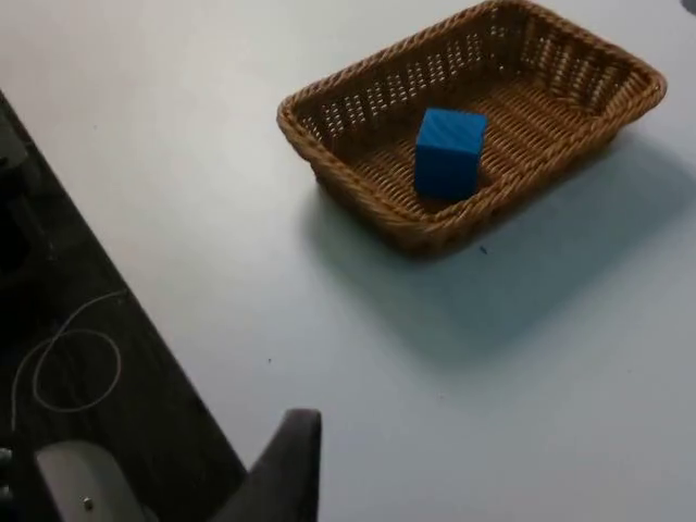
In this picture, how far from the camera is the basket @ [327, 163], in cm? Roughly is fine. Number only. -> 49
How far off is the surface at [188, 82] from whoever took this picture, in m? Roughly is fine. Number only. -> 0.67
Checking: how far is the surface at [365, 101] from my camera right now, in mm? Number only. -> 587
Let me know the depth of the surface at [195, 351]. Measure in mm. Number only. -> 470
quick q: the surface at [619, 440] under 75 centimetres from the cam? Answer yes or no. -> yes
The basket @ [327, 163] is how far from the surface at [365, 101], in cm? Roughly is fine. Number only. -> 12
